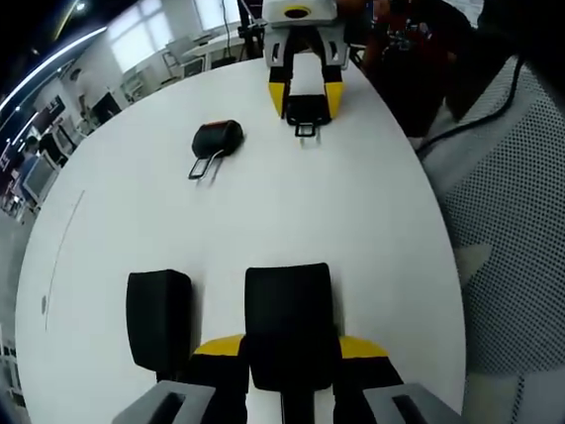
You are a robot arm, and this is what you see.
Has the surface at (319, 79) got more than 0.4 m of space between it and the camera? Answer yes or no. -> no
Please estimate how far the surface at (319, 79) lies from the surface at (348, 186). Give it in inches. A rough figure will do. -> 10
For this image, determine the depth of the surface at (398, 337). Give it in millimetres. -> 102
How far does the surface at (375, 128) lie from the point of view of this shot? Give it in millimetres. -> 211
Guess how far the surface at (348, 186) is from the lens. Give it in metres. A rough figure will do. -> 0.17
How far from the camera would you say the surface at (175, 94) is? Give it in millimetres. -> 391
